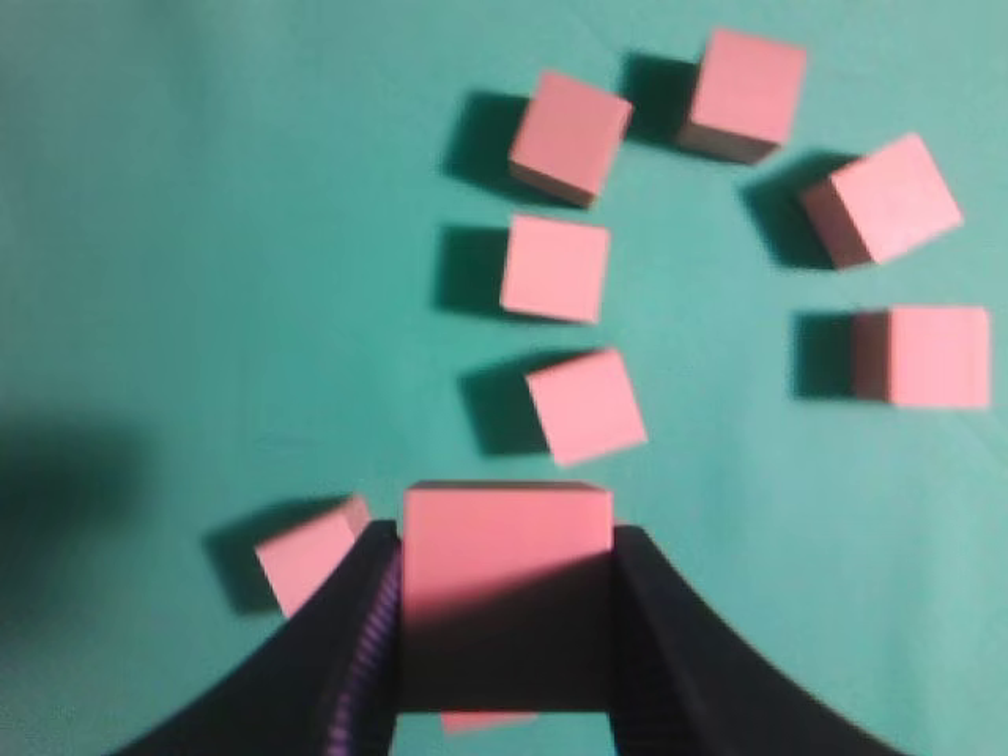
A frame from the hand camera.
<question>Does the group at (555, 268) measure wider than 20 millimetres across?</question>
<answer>yes</answer>
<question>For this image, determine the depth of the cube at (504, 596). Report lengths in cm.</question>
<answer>10.9 centimetres</answer>
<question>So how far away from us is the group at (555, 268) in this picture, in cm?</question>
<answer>24.5 centimetres</answer>
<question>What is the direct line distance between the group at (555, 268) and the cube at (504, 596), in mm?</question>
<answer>150 millimetres</answer>
